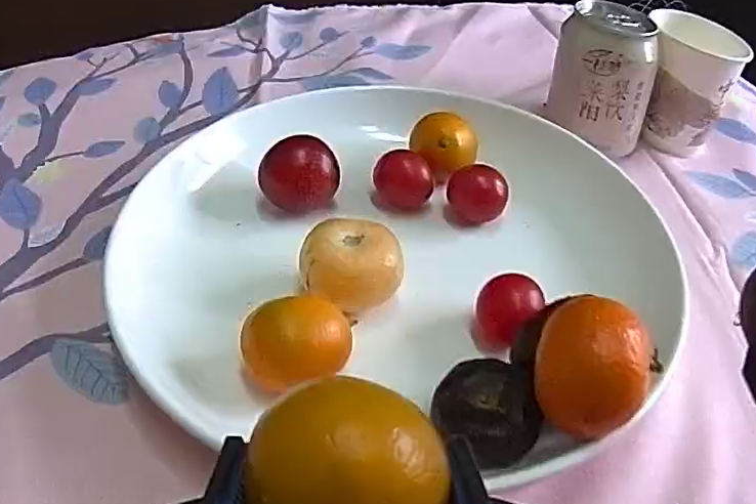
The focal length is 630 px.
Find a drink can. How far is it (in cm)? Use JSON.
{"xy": [605, 68], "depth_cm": 32.5}
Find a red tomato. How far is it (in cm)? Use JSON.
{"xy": [508, 298], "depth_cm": 24.6}
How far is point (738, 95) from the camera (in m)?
0.424
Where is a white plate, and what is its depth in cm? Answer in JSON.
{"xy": [196, 248], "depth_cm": 29.5}
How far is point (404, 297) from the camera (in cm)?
28.0
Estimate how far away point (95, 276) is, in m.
0.295
